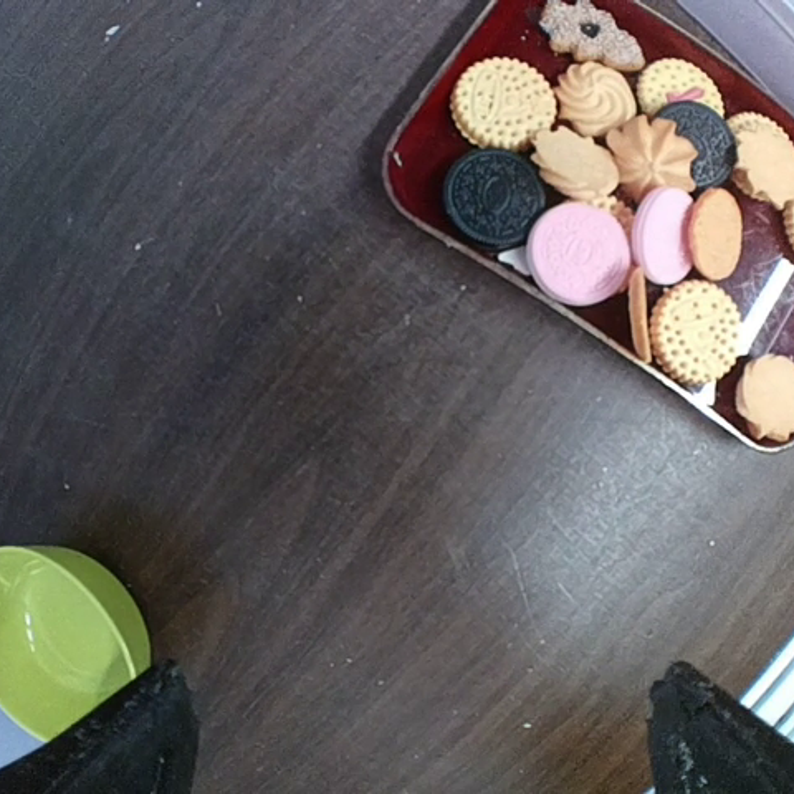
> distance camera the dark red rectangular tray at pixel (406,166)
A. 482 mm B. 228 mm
B
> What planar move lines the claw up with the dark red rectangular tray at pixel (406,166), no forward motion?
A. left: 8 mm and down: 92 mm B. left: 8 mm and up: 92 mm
B
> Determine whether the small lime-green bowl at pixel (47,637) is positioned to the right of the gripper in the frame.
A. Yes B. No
B
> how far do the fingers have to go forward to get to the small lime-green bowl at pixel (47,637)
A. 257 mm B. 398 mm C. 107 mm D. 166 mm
C
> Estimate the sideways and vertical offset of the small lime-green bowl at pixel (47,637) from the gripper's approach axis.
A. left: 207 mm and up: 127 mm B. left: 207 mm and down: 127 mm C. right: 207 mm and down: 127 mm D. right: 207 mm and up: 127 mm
B
